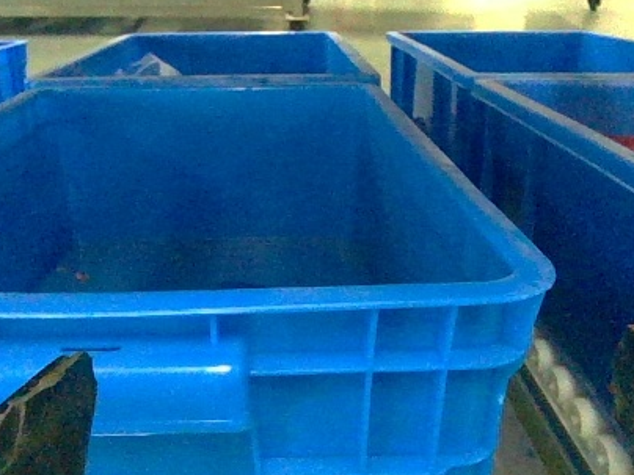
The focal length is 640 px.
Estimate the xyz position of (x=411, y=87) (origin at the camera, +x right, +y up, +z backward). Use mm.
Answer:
(132, 212, -894)

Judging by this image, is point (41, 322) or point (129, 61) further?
point (129, 61)

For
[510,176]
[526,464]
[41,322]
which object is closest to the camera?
[41,322]

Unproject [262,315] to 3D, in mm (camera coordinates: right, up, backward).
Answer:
(-17, -25, -203)

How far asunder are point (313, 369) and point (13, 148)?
1.293ft

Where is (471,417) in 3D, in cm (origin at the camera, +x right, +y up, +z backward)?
(5.6, -6.6, -23.5)

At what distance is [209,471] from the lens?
23.0cm

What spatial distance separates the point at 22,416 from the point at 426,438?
7.05 inches

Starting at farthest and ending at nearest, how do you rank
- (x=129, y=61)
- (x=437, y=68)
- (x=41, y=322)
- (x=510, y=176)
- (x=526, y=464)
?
(x=129, y=61)
(x=437, y=68)
(x=510, y=176)
(x=526, y=464)
(x=41, y=322)

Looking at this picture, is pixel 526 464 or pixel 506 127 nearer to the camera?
pixel 526 464

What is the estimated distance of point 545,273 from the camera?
0.718 feet

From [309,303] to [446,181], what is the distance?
150 mm

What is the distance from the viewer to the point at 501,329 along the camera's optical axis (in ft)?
0.714

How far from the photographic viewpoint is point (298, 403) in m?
0.222

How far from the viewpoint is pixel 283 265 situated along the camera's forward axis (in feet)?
1.917

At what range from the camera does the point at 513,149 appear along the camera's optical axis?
0.527 m

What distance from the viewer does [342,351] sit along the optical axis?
0.702ft

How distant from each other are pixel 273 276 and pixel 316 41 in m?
0.553

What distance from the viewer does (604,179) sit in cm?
38.1

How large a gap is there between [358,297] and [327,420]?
2.07 inches

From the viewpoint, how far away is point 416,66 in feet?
2.823

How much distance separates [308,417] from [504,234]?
10.3cm

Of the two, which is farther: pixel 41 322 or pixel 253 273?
pixel 253 273
